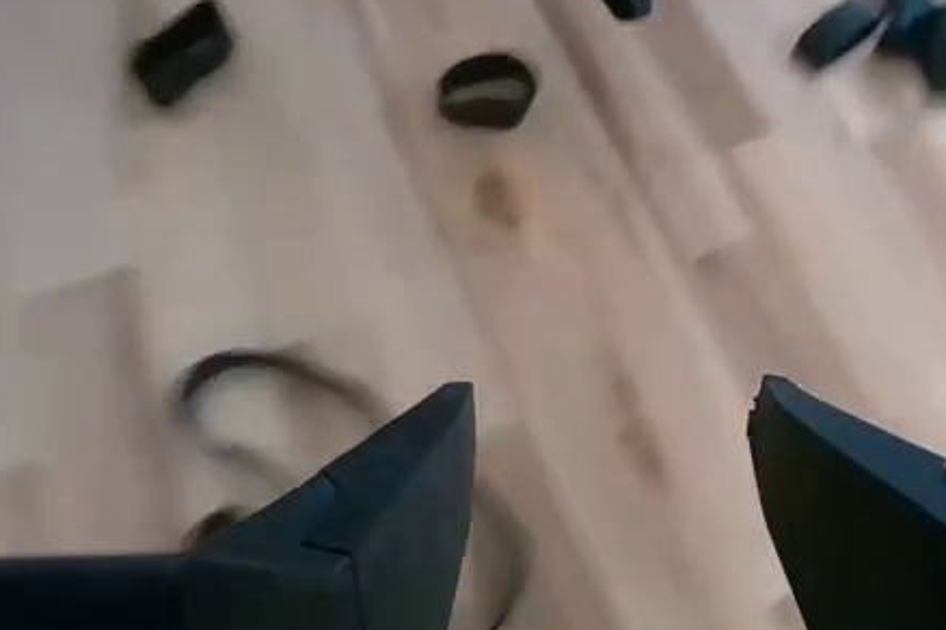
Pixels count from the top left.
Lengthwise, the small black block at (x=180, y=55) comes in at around 4.8 cm.
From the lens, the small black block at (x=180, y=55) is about 32.1 cm away.
